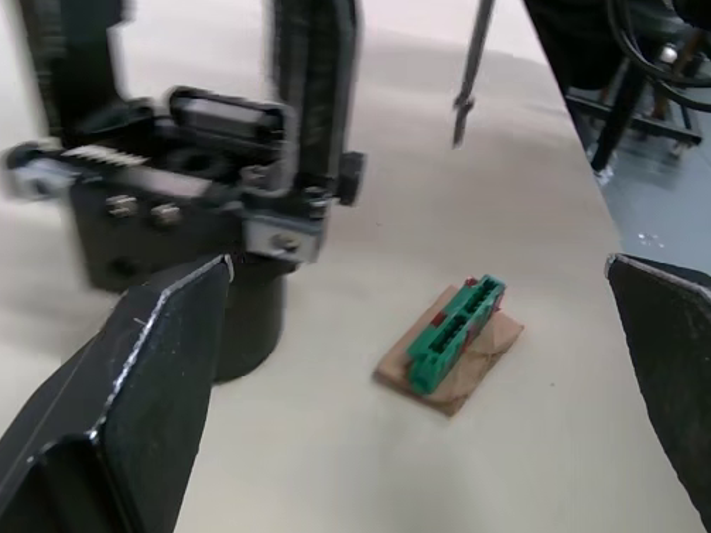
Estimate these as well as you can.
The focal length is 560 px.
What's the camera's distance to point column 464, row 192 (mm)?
Roughly 254 mm
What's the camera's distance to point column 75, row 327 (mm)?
Roughly 170 mm
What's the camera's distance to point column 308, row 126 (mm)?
Roughly 120 mm
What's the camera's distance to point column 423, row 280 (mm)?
Roughly 207 mm
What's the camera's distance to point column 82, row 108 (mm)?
Roughly 130 mm
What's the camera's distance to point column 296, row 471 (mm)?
Roughly 146 mm
